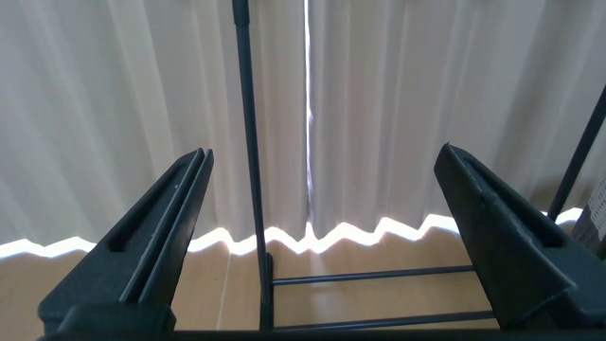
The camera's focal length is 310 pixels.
### What's the depth to pixel [299, 310] (metres)?
0.894

### Find the distance between pixel [359, 202] and pixel [275, 136]. (in metres)
0.369

### What's the depth of pixel [362, 100] in this frame (metres)?
0.883

### Tell me the distance between the camera and pixel [275, 136]. (in metres)
0.950

### Can you tell how far pixel [266, 66] is from the camera (metres)?
0.854

